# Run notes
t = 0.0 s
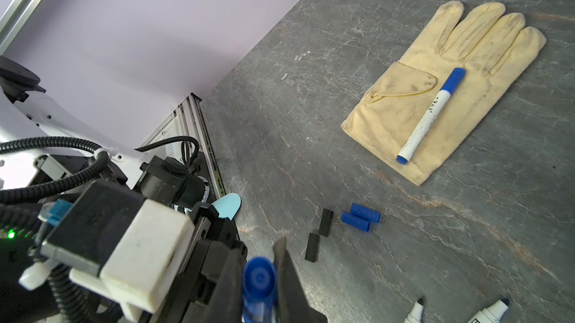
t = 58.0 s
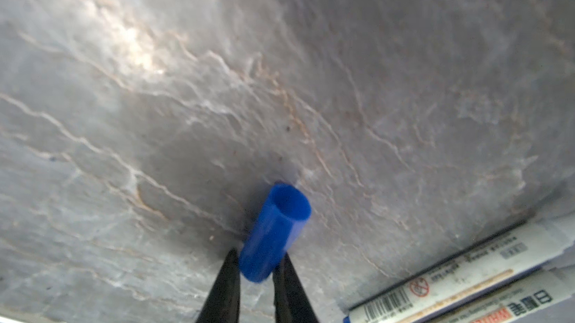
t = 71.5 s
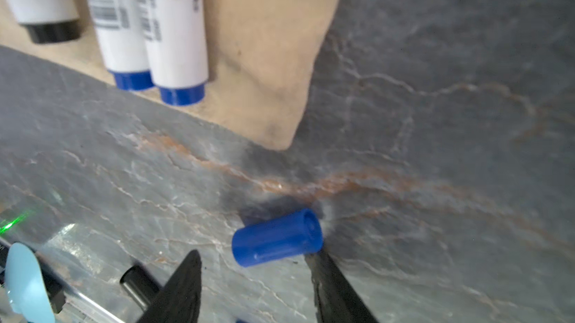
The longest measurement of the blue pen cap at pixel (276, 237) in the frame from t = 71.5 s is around 3.5 cm.
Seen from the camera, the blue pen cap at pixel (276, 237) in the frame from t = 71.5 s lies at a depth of 8.3 cm.
